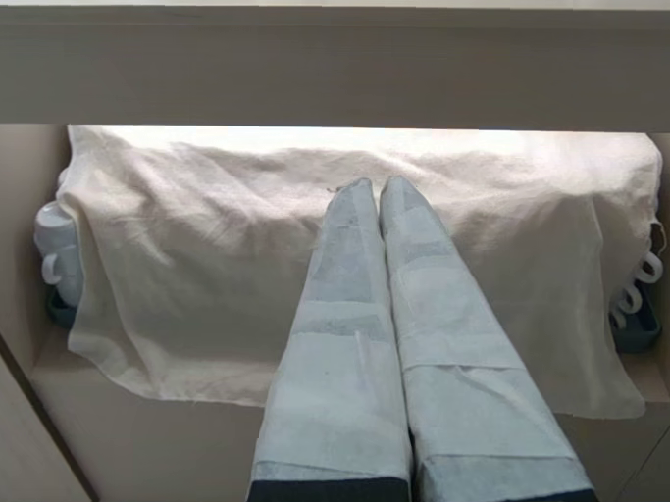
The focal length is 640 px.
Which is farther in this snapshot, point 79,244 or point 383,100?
point 79,244

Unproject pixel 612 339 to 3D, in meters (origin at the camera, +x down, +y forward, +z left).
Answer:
(0.110, 0.799, -0.345)

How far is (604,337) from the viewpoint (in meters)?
0.764

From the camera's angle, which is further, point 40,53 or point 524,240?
point 524,240

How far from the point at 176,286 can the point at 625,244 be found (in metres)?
0.541

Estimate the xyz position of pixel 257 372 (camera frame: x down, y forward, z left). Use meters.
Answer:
(0.152, 0.808, 0.098)

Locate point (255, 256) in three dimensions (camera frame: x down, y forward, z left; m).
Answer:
(0.006, 0.777, 0.096)

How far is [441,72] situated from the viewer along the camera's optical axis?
470 mm

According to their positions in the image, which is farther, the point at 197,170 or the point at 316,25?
the point at 197,170

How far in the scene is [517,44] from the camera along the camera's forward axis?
451 mm

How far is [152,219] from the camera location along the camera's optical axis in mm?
773

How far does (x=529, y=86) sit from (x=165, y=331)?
21.52 inches

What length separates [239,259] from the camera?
30.74 inches

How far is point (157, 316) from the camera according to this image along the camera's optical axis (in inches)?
31.90

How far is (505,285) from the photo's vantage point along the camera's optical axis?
2.476ft

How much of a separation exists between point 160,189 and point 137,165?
0.046 m

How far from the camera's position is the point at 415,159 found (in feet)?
2.600

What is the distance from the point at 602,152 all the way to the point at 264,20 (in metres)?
0.499

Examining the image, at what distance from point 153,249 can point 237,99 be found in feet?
1.113

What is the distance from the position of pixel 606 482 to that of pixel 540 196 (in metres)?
0.477

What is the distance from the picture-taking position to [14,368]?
780mm
